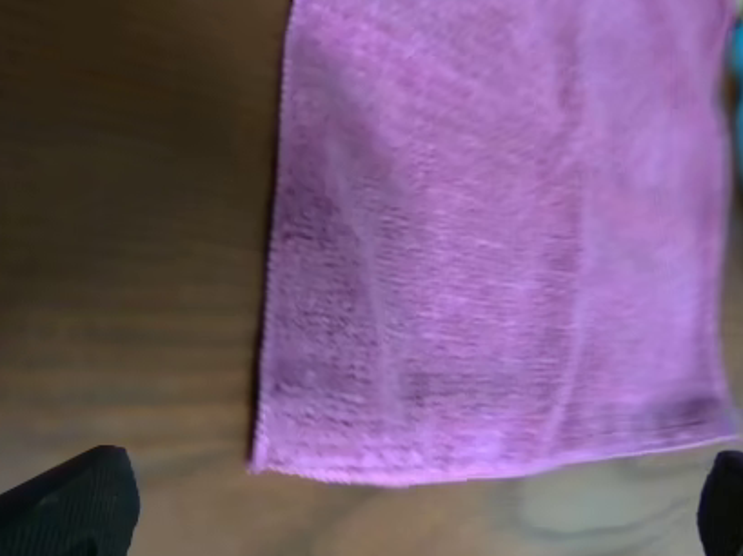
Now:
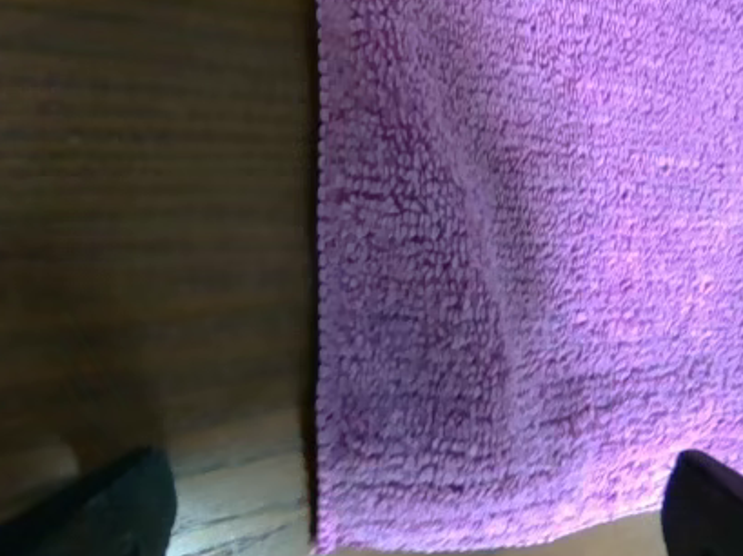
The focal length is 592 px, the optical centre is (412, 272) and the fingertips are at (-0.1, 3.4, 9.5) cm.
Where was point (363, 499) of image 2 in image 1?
[288, 424]
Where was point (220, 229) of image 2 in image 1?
[212, 249]
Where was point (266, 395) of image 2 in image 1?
[227, 360]
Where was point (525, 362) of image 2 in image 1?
[392, 355]
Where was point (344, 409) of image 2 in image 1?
[279, 368]
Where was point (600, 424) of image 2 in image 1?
[440, 404]
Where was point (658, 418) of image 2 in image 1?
[479, 408]
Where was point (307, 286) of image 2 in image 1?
[259, 290]
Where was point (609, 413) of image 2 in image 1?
[446, 398]
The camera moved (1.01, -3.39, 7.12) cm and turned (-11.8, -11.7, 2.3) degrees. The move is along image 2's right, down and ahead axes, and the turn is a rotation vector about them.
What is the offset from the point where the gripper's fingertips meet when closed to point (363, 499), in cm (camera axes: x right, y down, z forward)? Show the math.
Same point in image 1: (288, 424)
Lens distortion: small
With the camera's turn undone = (288, 424) rotated by (11.8, 11.7, -2.3) degrees = (416, 299)
Parallax in y = 299 − 499 = -200 px
Pixels from centre = 299 − 272 = 27 px
Depth = (focal length × move down − pixels from centre × move ahead) ÷ parallax = (592 × (-3.39) − 27 × 7.12) ÷ (-200) = (-2006.88 − 192.24) ÷ (-200) = -2199.12 ÷ (-200) = 11.0 cm
Right of the camera = (x − centre x) × depth ÷ focal length = (363 − 412) × 11.0 ÷ 592 = -0.9 cm
Down from the camera = (y − centre y) × depth ÷ focal length = (499 − 272) × 11.0 ÷ 592 = 4.2 cm
Offset = (right, down, depth) − fingertips = (-0.9, 4.2, 11.0) − (-0.1, 3.4, 9.5) = (-0.8, 0.8, 1.5) cm
Between the fingers? maybe
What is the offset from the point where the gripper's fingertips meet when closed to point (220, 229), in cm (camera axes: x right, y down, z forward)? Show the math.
Same point in image 1: (212, 249)
Lens distortion: small
With the camera's turn undone = (212, 249) rotated by (11.8, 11.7, -2.3) degrees = (333, 133)
Parallax in x = 333 − 220 = 113 px
Pixels from centre = 333 − 412 = -79 px
Depth = (focal length × move right − pixels from centre × move ahead) ÷ parallax = (592 × 1.01 − (-79) × 7.12) ÷ 113 = (597.92 − (-562.48)) ÷ 113 = 1160.4 ÷ 113 = 10.3 cm
Right of the camera = (x − centre x) × depth ÷ focal length = (220 − 412) × 10.3 ÷ 592 = -3.3 cm
Down from the camera = (y − centre y) × depth ÷ focal length = (229 − 272) × 10.3 ÷ 592 = -0.7 cm
Offset = (right, down, depth) − fingertips = (-3.3, -0.7, 10.3) − (-0.1, 3.4, 9.5) = (-3.2, -4.1, 0.8) cm
Between the fingers? no
